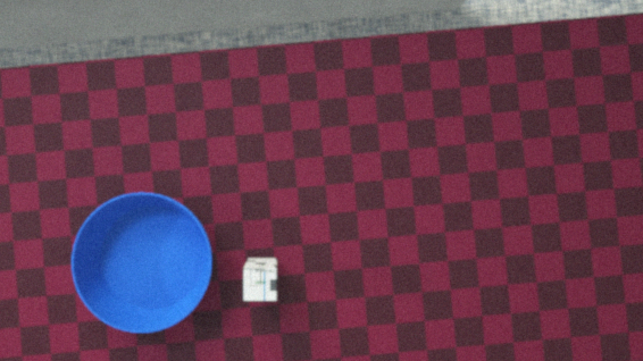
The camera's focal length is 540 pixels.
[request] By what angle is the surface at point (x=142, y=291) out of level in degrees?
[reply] 0
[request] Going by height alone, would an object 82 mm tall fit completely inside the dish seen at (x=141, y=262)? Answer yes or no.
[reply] No.
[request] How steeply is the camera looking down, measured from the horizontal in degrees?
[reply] 85
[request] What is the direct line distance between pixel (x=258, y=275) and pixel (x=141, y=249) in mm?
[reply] 139
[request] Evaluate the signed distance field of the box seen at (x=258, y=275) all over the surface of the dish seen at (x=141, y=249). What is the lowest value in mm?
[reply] 31
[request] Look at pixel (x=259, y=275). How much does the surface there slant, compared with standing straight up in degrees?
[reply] 89
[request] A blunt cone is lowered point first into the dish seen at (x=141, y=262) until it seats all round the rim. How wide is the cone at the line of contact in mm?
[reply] 124
